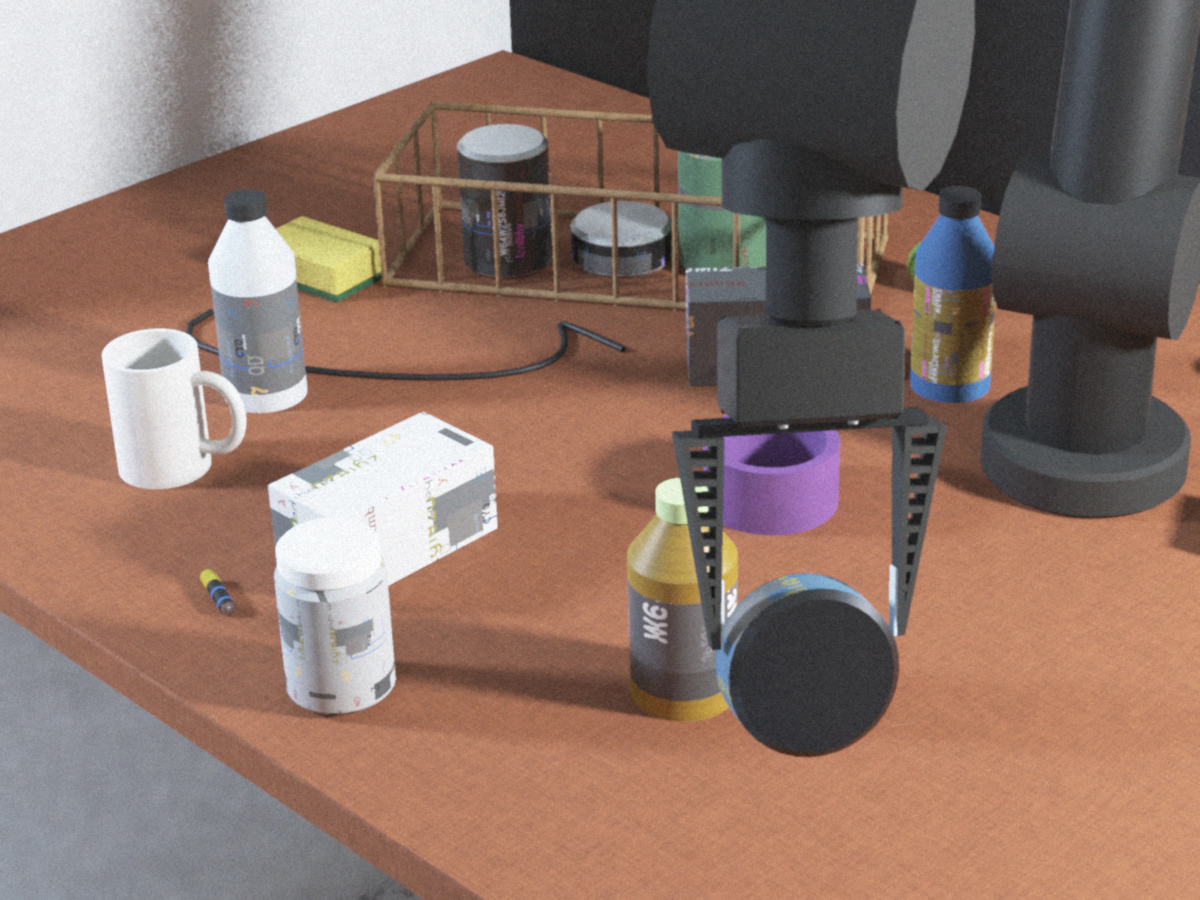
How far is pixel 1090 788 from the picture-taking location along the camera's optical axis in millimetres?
1359

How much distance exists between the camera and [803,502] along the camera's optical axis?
1.596 m

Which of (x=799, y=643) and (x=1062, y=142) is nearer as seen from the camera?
(x=799, y=643)

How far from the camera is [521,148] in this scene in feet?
6.289

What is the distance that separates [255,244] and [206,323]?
20.3 cm

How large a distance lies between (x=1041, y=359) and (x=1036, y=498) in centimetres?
9.4

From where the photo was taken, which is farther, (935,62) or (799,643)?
(799,643)

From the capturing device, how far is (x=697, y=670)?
140.7cm

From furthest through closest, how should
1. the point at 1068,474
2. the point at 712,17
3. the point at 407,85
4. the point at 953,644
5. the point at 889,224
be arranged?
the point at 407,85 > the point at 889,224 > the point at 1068,474 > the point at 953,644 > the point at 712,17

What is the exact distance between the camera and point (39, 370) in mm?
1841

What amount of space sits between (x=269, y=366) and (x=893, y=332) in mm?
753

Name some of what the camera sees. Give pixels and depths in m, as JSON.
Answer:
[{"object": "can", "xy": [634, 239], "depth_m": 1.940}]

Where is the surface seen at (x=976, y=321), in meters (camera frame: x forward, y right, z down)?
(1.728, 0.273, -0.093)

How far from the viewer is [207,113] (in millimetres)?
2186

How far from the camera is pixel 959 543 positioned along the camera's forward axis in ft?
5.216

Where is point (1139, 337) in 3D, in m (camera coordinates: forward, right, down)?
(1.582, 0.358, -0.075)

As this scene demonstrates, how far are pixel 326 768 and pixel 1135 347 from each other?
0.605 m

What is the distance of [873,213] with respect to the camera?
1.068m
